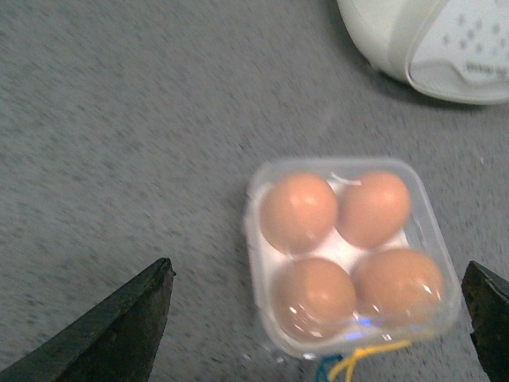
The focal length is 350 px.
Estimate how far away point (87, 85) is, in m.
0.240
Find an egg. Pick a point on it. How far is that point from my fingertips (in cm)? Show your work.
Where the fingertips would meet: at (317, 272), depth ≈ 10.2 cm
Egg: at (299, 213), depth ≈ 17.4 cm
Forward = object depth − fingertip depth = 17.4 − 10.2 = 7.2 cm
Right of the fingertips ≈ -0.2 cm
Down from the fingertips ≈ -1.6 cm
Straight-line distance = √(forward² + right² + down²) = √(7.2² + (-0.2)² + (-1.6)²) = 7.4 cm
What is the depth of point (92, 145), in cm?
22.0
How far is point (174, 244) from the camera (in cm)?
20.5
